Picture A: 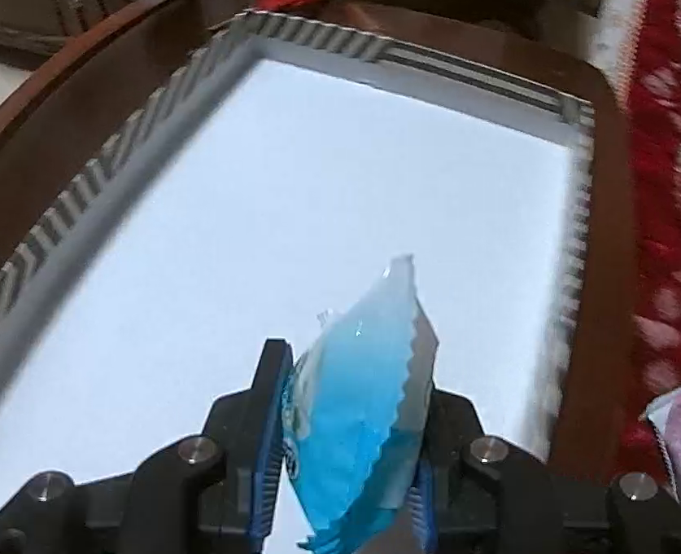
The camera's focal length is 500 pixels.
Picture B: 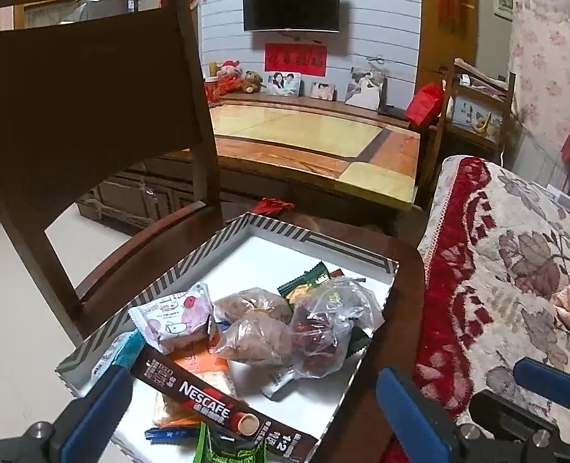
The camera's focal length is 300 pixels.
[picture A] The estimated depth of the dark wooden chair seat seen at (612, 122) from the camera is 30.1 cm.
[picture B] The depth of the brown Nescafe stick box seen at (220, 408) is 17.0 cm.
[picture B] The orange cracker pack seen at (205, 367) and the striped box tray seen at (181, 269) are 14.9 cm apart.
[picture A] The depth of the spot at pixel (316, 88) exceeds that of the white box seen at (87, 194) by 7.8 cm.
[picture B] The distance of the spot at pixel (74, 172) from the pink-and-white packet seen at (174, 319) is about 22.1 cm.
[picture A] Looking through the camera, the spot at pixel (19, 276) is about 19.5 cm away.
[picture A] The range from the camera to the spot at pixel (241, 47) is 29.7 cm.
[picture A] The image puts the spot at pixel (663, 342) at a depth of 22.9 cm.
